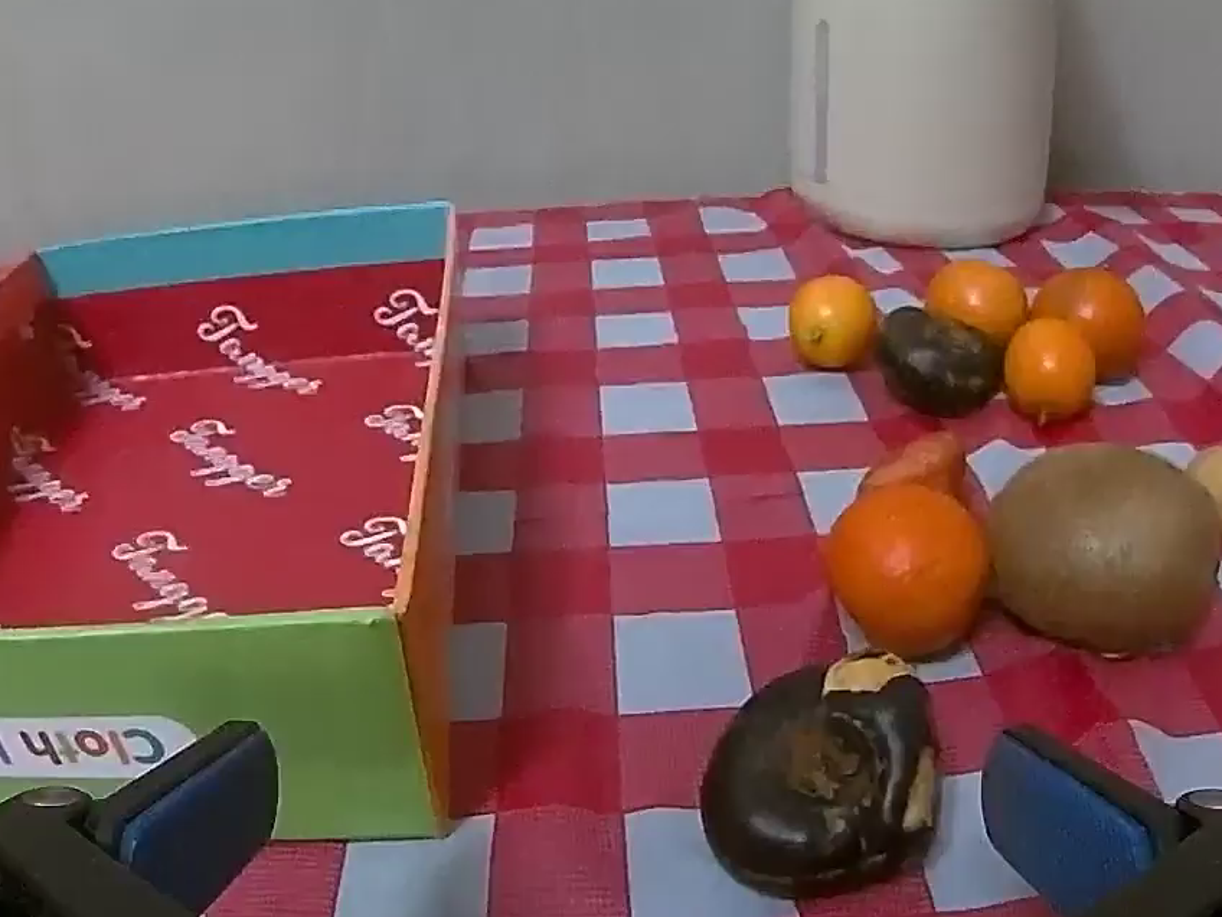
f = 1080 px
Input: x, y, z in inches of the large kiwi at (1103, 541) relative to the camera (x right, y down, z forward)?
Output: (4.1, 0.6, 8.7)
